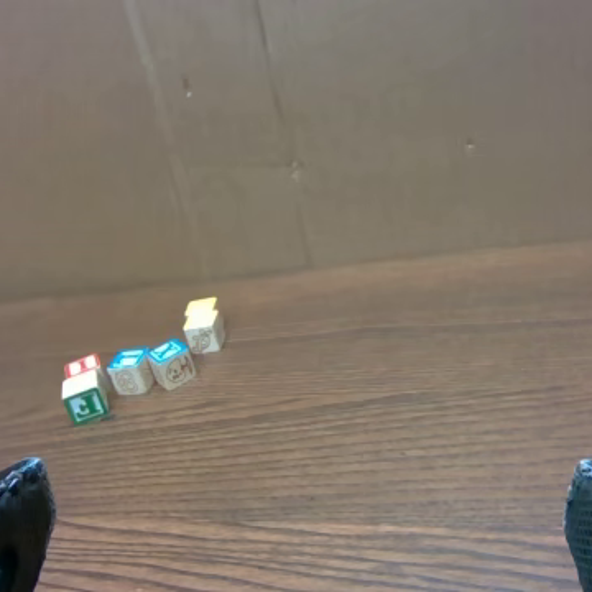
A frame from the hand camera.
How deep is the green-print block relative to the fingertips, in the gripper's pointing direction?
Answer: Roughly 29.8 centimetres.
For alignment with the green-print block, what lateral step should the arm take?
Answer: Left by 18.9 centimetres.
